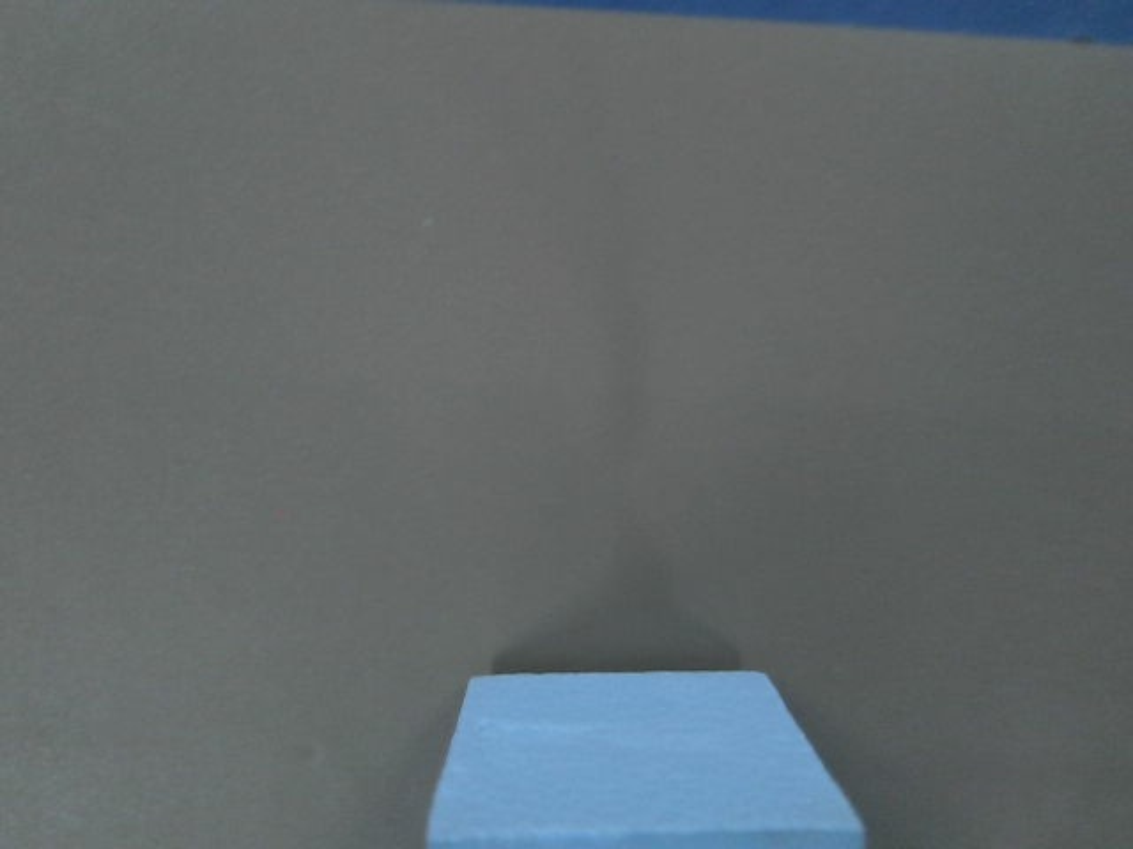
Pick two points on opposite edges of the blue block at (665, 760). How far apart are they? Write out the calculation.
Real span ≈ 5.7 cm
Edge pixels: (448, 760), (818, 760)
Apparent span = 818 - 448 = 370 px
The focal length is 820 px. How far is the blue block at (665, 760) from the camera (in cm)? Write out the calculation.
Depth = focal length * real span / apparent span = 820 * 5.7 / 370 = 12.6 cm
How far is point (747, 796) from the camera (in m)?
0.116
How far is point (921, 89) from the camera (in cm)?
19.2
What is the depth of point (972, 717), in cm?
18.8
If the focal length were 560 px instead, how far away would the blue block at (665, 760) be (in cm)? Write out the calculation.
Depth = focal length * real span / apparent span = 560 * 5.7 / 370 = 8.6 cm
